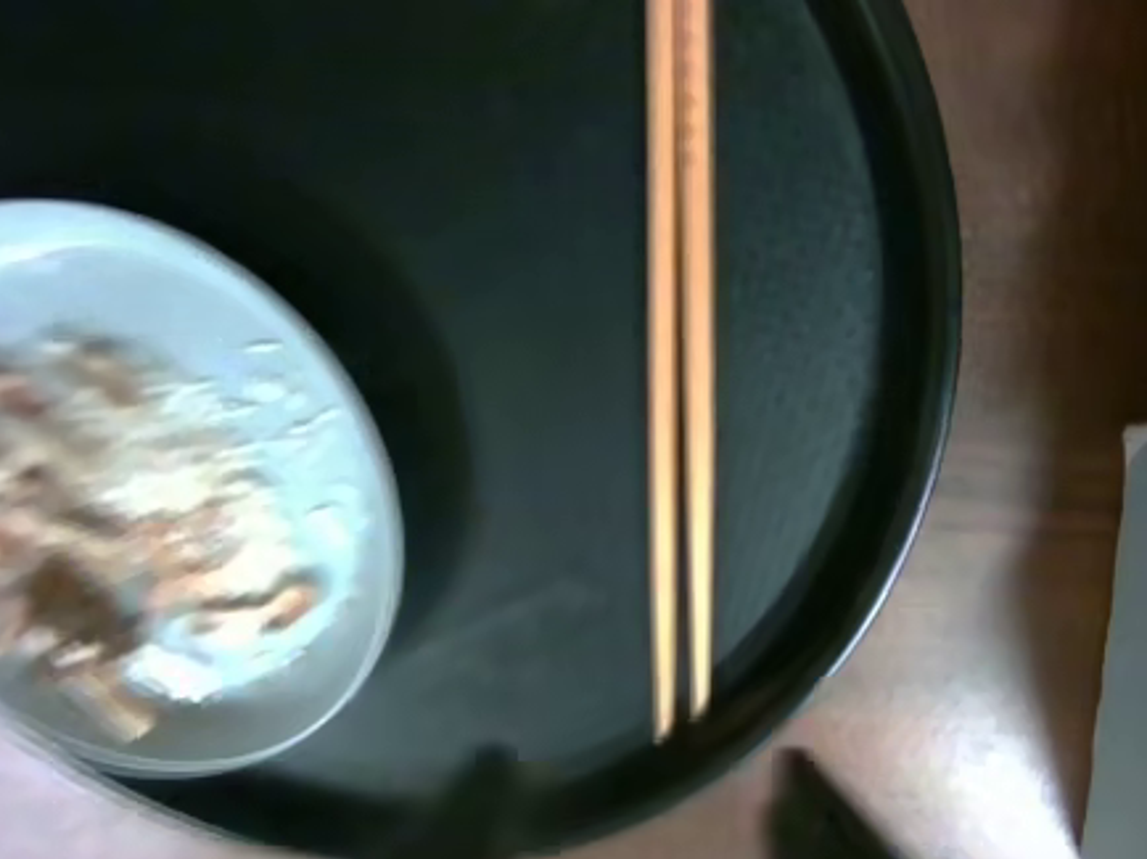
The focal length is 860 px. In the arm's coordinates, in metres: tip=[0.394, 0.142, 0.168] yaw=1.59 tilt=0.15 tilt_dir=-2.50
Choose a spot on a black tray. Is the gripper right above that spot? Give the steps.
Black tray: at (384, 144)
Going straight down, the gripper lands at: (692, 419)
Gap right in the picture ≈ -0.088 m
Gap up in the picture ≈ 0.078 m
Picture right, in the arm's axes = (cos(yaw), sin(yaw)) = (cos(1.59), sin(1.59)) = (-0.019, 1.000)
Picture up, in the arm's axes = (-sin(yaw), cos(yaw)) = (-1.000, -0.019)
Move = gap right × picture right + gap up × picture up = -0.088 × (-0.019, 1.000) + 0.078 × (-1.000, -0.019) = (-0.076, -0.089) m
Target = tip + move = (0.394, 0.142) + (-0.076, -0.089) = (0.318, 0.053) m
Distance to move = √((-0.076)² + (-0.089)²) = 0.117 m
Lined up (within 0.02 m)? 0.117 ≥ 0.02, so no
